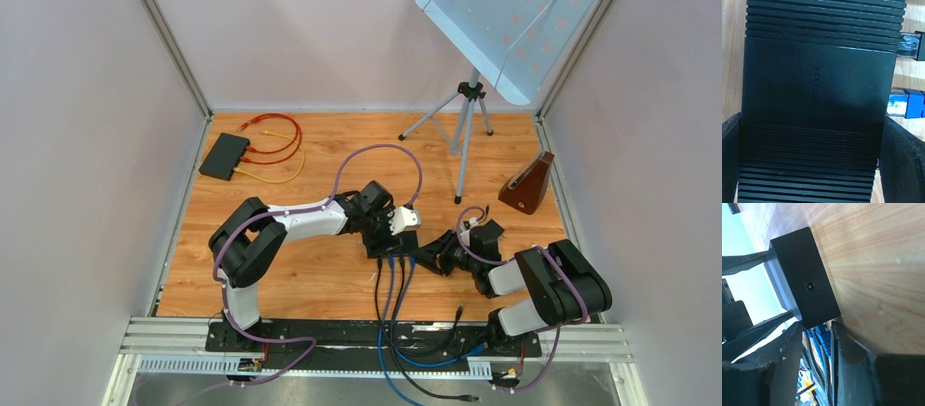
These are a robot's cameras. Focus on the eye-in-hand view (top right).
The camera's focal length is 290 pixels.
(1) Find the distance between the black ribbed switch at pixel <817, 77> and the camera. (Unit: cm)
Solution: Roughly 12.4 cm.
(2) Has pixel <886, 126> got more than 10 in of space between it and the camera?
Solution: no
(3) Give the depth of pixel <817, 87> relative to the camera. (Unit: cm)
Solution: 12.5 cm or so.
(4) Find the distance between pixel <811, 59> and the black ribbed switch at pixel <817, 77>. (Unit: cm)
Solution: I get 0.9 cm.
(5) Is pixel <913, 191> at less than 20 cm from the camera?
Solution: yes
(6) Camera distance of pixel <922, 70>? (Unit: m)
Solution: It's about 0.153 m away.
